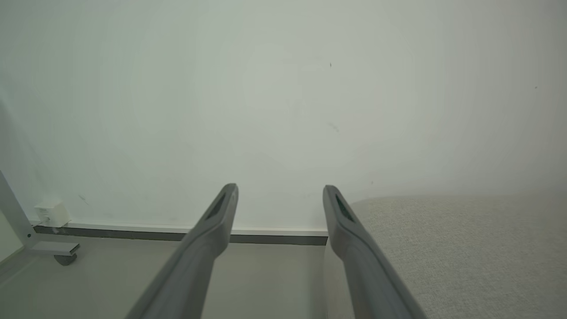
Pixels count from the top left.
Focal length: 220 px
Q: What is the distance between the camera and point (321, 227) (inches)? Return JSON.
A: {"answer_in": 30.4}
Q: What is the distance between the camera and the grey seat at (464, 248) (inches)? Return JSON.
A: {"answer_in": 11.2}
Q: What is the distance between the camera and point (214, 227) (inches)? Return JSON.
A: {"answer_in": 3.2}
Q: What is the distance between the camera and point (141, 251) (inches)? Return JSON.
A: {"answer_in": 30.9}
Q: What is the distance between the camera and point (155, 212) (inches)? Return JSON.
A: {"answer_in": 31.0}
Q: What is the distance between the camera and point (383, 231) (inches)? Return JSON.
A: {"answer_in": 13.8}
